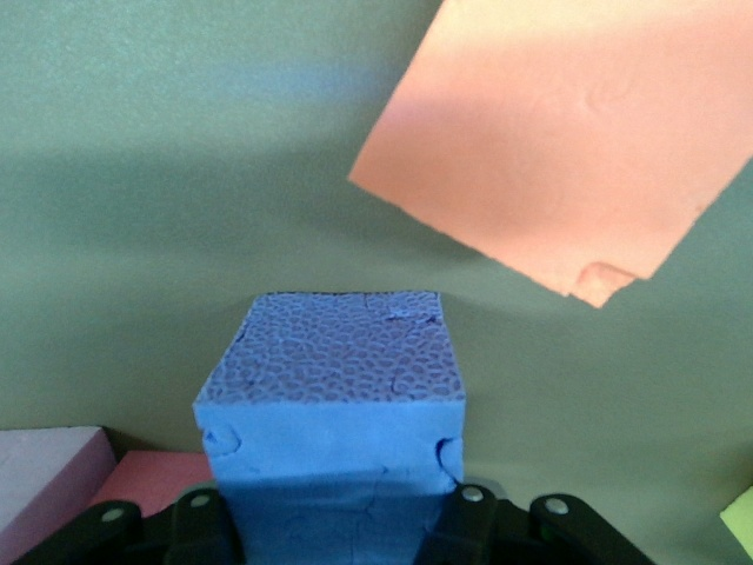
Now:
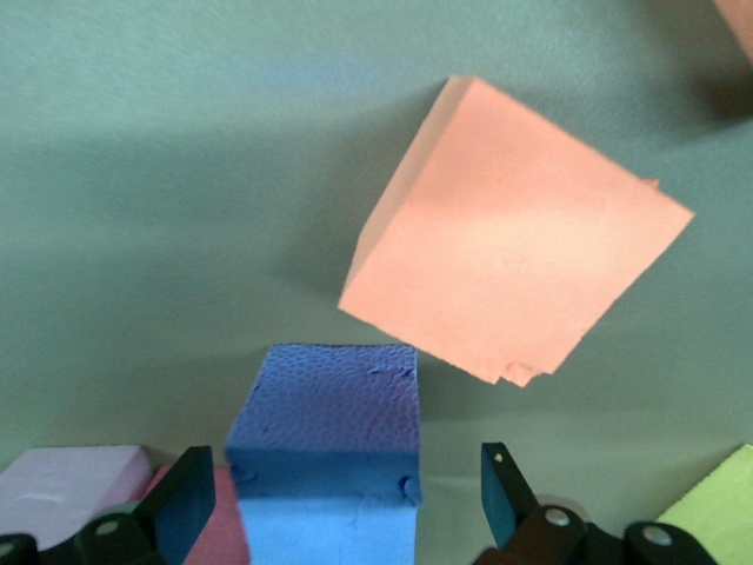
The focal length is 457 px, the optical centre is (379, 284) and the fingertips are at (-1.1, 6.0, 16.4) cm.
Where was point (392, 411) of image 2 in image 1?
[420, 358]
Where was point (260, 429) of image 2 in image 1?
[244, 382]
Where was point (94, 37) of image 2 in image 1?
out of view
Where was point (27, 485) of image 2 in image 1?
out of view
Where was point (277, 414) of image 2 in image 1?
[266, 366]
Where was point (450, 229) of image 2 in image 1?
[514, 46]
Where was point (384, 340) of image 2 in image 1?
[399, 284]
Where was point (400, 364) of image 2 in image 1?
[422, 309]
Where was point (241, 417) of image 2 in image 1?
[219, 370]
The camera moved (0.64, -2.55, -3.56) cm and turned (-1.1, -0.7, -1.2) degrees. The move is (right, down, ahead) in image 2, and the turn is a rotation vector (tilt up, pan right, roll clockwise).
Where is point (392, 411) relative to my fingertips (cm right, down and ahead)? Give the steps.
Same point in image 1: (420, 358)
Lens distortion: small
Corrected for the turn = (420, 358) rotated by (1.1, 0.7, 1.2) degrees = (424, 350)
Disparity in y = 350 - 411 = -61 px
Pixels from centre = 350 - 284 = 66 px
Depth = (focal length · move down - pixels from centre · move ahead) / disparity = (457 · (-2.55) - 66 · (-3.56)) / (-61) = (-1165.35 - (-234.96)) / (-61) = -930.39 / (-61) = 15.3 cm
Right of the camera = (x - centre x) · depth / focal length = (392 - 379) · 15.3 / 457 = 0.4 cm
Down from the camera = (y - centre y) · depth / focal length = (411 - 284) · 15.3 / 457 = 4.3 cm
From the fingertips = (right, down, depth) - fingertips = (0.4, 4.3, 15.3) - (-1.1, 6.0, 16.4) = (1.5, -1.7, -1.1) cm
Between the fingers? maybe
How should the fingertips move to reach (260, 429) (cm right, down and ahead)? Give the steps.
Same point in image 1: (244, 382)
Lens distortion: small
Corrected for the turn = (244, 382) rotated by (1.1, 0.7, 1.2) degrees = (249, 370)
Disparity in y = 370 - 429 = -59 px
Pixels from centre = 370 - 284 = 86 px
Depth = (focal length · move down - pixels from centre · move ahead) / disparity = (457 · (-2.55) - 86 · (-3.56)) / (-59) = (-1165.35 - (-306.16)) / (-59) = -859.19 / (-59) = 14.6 cm
Right of the camera = (x - centre x) · depth / focal length = (260 - 379) · 14.6 / 457 = -3.8 cm
Down from the camera = (y - centre y) · depth / focal length = (429 - 284) · 14.6 / 457 = 4.6 cm
From the fingertips = (right, down, depth) - fingertips = (-3.8, 4.6, 14.6) - (-1.1, 6.0, 16.4) = (-2.7, -1.4, -1.8) cm
Between the fingers? maybe
